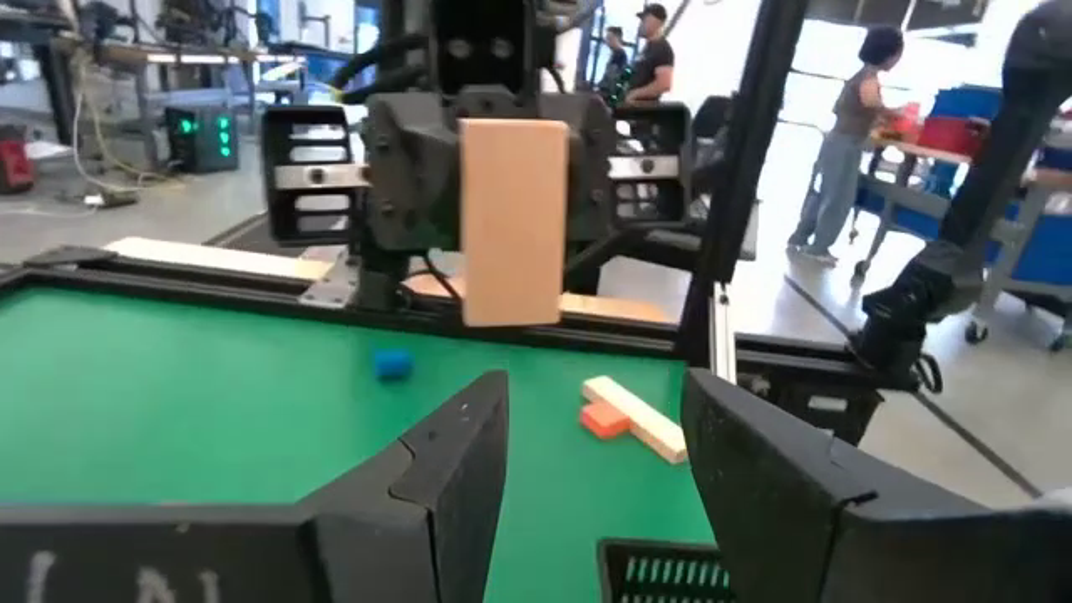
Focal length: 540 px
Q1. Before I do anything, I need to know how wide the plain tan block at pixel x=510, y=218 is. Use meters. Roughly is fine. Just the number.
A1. 0.03

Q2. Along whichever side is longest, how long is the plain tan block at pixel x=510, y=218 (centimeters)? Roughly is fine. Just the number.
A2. 6

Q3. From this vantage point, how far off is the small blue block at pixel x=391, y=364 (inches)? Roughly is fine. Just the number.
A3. 20

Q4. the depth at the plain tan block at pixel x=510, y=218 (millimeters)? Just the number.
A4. 164

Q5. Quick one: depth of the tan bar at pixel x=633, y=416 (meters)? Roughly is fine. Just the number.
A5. 0.47

